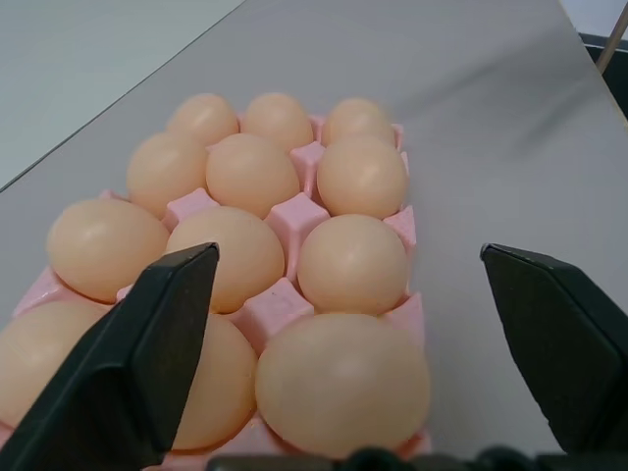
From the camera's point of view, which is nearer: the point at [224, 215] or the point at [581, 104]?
The point at [224, 215]
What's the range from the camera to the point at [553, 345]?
2.9 in
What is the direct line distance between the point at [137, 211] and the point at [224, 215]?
1.5 in
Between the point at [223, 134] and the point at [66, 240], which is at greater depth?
The point at [223, 134]
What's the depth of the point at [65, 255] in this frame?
5.1 in
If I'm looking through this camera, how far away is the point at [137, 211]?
5.7 in
